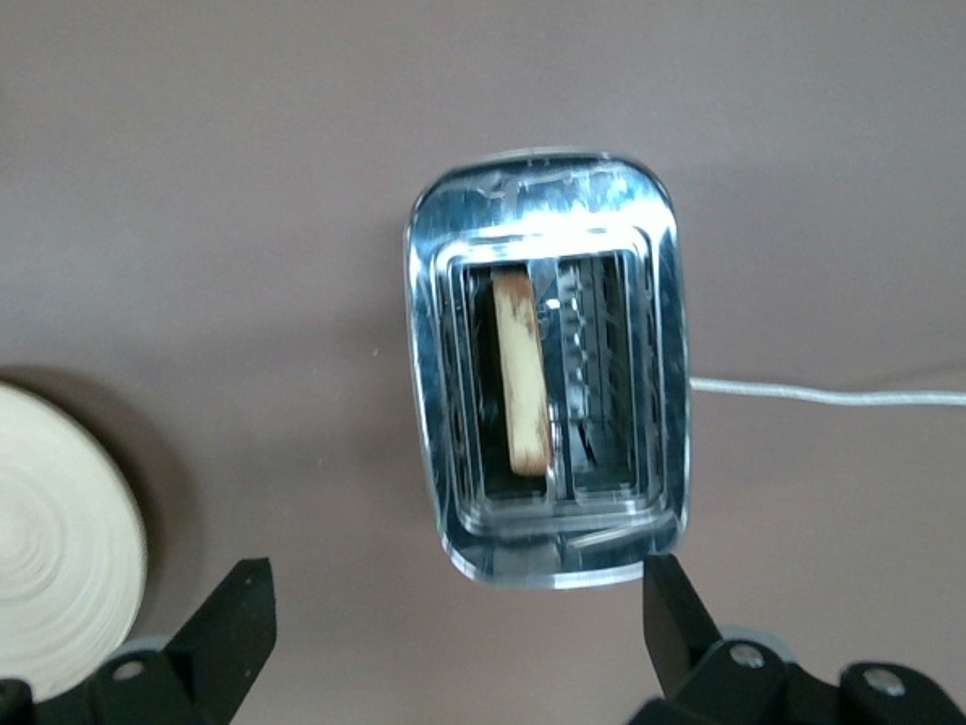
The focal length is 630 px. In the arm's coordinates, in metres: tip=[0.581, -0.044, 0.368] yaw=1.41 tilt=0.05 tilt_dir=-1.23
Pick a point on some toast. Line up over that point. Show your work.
Toast: at (525, 373)
Where the gripper would land: (492, 393)
Offset right in the picture ≈ 0.019 m
Offset up in the picture ≈ 0.020 m
Picture right, in the arm's axes = (cos(yaw), sin(yaw)) = (cos(1.41), sin(1.41)) = (0.160, 0.987)
Picture up, in the arm's axes = (-sin(yaw), cos(yaw)) = (-0.987, 0.160)
Move = offset right × picture right + offset up × picture up = 0.019 × (0.160, 0.987) + 0.020 × (-0.987, 0.160) = (-0.017, 0.022) m
Target = tip + move = (0.581, -0.044) + (-0.017, 0.022) = (0.564, -0.022) m
Distance to move = √((-0.017)² + 0.022²) = 0.028 m
Lined up before moving (within 0.02 m)? 0.028 ≥ 0.02, so no
